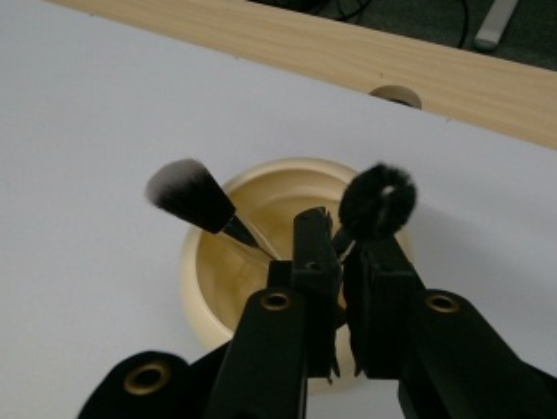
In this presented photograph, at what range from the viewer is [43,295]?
284 millimetres

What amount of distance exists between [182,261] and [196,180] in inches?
1.49

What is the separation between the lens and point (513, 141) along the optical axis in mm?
263

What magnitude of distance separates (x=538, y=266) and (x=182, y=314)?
0.732ft

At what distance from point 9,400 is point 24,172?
187 millimetres

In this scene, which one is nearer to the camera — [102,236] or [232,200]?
[232,200]

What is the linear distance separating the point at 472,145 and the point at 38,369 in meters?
0.33

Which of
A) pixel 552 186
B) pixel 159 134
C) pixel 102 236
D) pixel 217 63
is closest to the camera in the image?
pixel 552 186

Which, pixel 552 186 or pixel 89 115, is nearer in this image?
pixel 552 186

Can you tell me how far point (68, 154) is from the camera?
343 mm

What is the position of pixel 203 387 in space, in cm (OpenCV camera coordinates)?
(-1.2, 2.9, 6.3)

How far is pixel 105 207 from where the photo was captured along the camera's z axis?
0.31 m

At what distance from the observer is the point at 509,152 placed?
26.0 cm

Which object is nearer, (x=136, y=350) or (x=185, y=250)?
(x=185, y=250)

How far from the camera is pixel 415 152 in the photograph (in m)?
0.27

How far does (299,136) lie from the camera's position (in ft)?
0.98

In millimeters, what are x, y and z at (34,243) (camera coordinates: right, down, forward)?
(-189, 26, 307)

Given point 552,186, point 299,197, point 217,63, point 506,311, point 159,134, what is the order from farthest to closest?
point 217,63 > point 159,134 > point 552,186 > point 506,311 > point 299,197

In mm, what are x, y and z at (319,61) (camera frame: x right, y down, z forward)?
(39, -141, 367)

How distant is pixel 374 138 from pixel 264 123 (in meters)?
0.09

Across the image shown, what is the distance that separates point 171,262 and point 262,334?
0.22 metres

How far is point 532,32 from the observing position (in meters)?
1.16

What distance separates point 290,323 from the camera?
6.7cm
